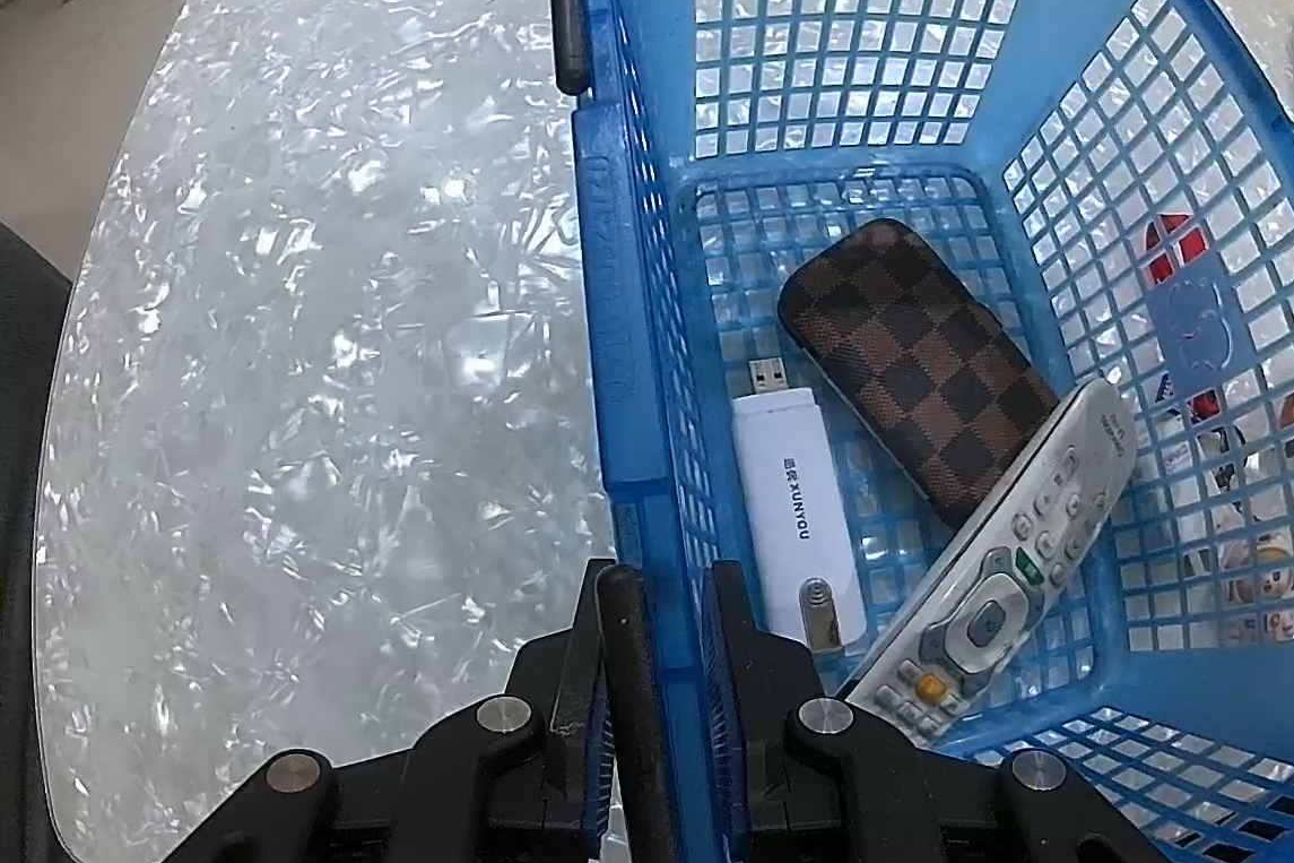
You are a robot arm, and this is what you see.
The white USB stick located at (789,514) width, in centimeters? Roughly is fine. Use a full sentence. Edge to edge, the white USB stick located at (789,514) spans 3 cm.
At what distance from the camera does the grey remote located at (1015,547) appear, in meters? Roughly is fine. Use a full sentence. Looking through the camera, the grey remote located at (1015,547) is about 0.18 m away.
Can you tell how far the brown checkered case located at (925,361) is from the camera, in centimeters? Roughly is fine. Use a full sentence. The distance between the lens and the brown checkered case located at (925,361) is 21 cm.
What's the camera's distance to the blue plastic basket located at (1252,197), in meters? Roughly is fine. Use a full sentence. In this image, the depth of the blue plastic basket located at (1252,197) is roughly 0.13 m.
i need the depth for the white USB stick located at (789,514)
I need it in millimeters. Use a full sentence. In this image, the depth of the white USB stick located at (789,514) is roughly 202 mm.
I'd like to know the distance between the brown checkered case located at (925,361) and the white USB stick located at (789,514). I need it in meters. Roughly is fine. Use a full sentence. A string stretched from the brown checkered case located at (925,361) to the white USB stick located at (789,514) would measure 0.07 m.
